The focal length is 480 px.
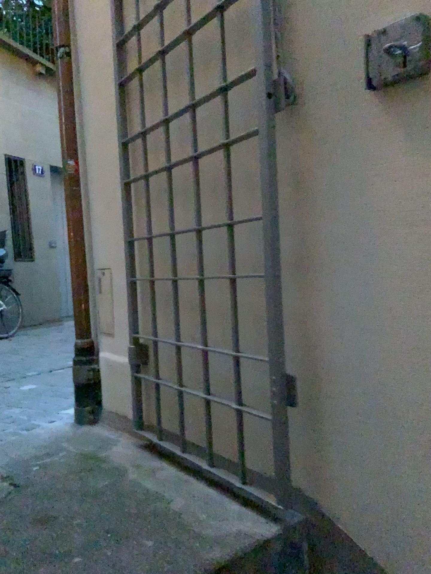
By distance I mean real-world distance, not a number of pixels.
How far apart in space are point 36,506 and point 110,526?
279mm

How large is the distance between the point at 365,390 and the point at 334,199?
0.45 metres

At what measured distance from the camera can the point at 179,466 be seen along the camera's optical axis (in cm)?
160

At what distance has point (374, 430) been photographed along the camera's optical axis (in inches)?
42.8

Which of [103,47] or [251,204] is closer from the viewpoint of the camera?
[251,204]

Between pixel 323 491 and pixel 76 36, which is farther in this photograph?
pixel 76 36

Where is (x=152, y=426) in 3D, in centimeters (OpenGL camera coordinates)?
(-24, -57, -187)

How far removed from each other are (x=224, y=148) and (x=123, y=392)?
1.12 metres

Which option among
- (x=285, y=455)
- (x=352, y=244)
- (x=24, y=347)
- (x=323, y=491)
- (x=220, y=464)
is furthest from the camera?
(x=24, y=347)

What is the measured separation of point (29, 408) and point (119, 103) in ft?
5.17

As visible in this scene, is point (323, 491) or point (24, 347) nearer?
point (323, 491)

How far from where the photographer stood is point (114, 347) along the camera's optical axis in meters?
2.04

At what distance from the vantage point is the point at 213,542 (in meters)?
1.15

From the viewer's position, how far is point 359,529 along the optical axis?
44.8 inches

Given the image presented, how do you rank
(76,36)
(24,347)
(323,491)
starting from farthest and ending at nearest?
(24,347), (76,36), (323,491)

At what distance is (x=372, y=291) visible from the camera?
107cm

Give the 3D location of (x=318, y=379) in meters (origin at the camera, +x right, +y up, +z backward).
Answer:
(0.26, -0.25, -1.20)

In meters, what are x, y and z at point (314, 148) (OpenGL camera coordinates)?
(0.24, 0.33, -1.17)

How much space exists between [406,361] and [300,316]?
11.8 inches

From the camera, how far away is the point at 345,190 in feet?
3.64

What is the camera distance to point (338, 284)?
1.14 metres

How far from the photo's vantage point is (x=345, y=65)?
108cm

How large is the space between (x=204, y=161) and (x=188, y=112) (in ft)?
0.66
